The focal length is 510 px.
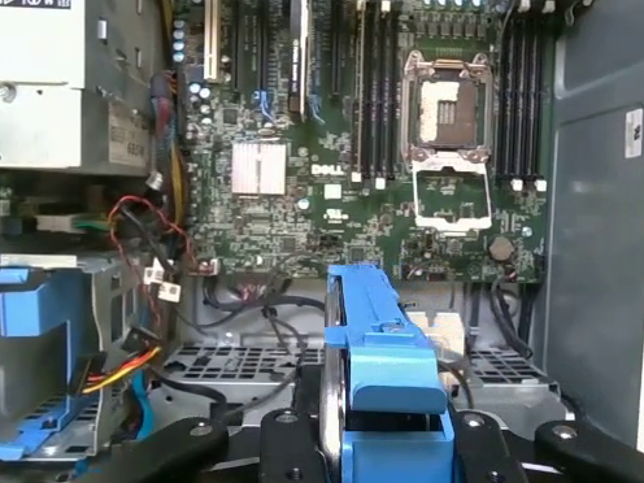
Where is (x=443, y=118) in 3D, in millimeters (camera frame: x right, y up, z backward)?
(103, 104, -427)

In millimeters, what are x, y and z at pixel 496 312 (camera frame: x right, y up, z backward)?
(158, -64, -458)

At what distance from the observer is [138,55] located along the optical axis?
0.36 meters

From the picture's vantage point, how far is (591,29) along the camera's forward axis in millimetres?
377

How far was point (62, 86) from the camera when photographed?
27.8cm

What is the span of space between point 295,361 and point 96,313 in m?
0.17

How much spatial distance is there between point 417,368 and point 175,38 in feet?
1.28

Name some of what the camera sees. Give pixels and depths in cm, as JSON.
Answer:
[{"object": "disk", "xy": [383, 433], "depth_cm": 9.6}]

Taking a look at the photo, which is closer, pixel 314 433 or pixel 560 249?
pixel 314 433

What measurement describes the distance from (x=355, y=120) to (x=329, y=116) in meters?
0.02

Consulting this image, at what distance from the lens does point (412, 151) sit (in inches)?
16.71

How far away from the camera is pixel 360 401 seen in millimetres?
93

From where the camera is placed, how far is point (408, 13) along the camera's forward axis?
0.42m

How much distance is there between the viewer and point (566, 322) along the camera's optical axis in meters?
0.41

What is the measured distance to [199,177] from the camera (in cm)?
42.7

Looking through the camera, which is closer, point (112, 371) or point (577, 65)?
point (112, 371)

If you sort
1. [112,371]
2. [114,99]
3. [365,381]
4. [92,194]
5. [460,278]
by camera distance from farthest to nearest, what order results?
1. [460,278]
2. [92,194]
3. [114,99]
4. [112,371]
5. [365,381]

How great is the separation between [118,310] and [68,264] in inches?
2.25
